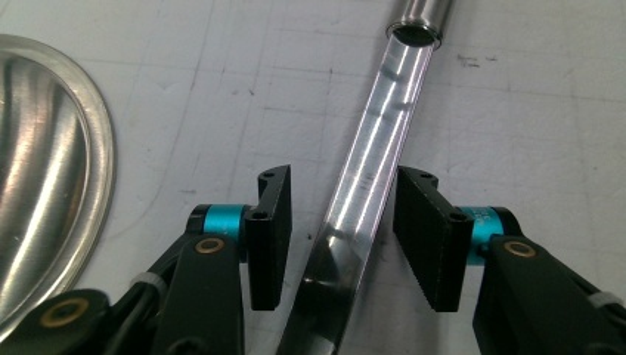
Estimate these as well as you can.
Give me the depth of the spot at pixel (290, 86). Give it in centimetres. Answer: Roughly 13.1cm
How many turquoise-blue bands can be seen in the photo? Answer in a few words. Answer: Two bands
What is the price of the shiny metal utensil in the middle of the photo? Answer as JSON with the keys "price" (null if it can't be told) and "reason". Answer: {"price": null, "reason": "The price can't be told from the photo."}
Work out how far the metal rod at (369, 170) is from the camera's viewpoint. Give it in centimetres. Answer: Roughly 10.8cm
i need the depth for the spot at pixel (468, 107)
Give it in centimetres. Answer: Roughly 12.5cm
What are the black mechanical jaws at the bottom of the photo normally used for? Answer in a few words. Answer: Gripping objects
